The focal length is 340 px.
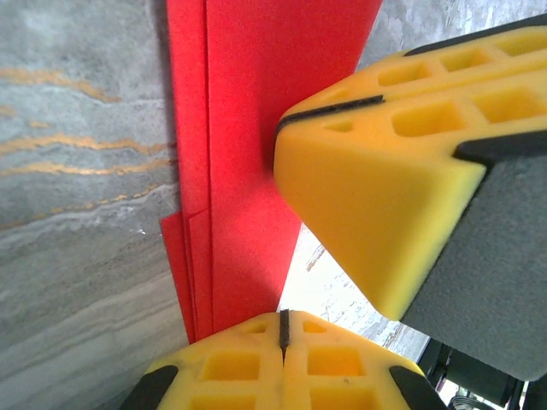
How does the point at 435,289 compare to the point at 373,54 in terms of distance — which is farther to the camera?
the point at 373,54

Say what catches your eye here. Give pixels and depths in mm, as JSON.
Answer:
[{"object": "marble table", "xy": [77, 196], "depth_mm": 48}, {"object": "paper", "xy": [244, 128], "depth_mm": 67}]

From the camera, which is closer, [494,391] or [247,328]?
[247,328]

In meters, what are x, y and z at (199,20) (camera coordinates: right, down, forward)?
(-0.013, -0.030, 0.054)

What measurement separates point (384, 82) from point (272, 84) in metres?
0.03

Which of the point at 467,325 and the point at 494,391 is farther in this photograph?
the point at 494,391

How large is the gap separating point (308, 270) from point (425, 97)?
2.46 inches

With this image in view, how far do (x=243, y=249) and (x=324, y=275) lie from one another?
47mm

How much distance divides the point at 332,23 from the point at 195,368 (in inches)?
3.22

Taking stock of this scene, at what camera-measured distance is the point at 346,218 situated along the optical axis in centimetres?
6.0

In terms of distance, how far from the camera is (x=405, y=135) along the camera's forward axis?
2.42 inches

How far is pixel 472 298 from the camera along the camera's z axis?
0.182 feet

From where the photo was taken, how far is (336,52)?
8.5cm

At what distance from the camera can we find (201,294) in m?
0.07

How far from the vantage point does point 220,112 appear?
0.202 feet

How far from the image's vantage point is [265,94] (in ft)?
0.23

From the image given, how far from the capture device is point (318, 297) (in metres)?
0.12

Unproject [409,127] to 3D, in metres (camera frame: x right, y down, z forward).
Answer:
(0.024, -0.014, 0.061)
